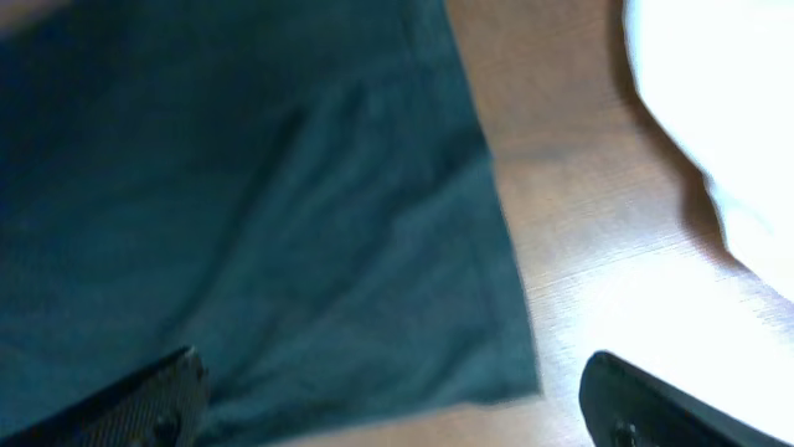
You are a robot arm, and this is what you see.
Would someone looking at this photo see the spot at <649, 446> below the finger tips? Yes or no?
Yes.
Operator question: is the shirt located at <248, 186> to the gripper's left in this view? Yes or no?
Yes
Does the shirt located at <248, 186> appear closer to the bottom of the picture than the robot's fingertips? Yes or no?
No.
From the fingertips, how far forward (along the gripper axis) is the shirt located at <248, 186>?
Estimated 17.9 cm.
